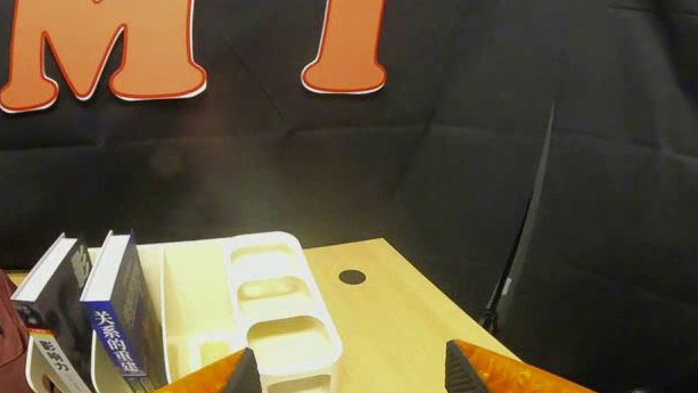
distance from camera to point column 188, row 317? 49.4 centimetres.
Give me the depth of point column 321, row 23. 61.0 centimetres.
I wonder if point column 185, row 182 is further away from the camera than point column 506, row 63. No.
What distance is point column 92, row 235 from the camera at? 58.4 centimetres.
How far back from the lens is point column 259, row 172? 68.6 centimetres.
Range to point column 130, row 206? 60.1 centimetres.
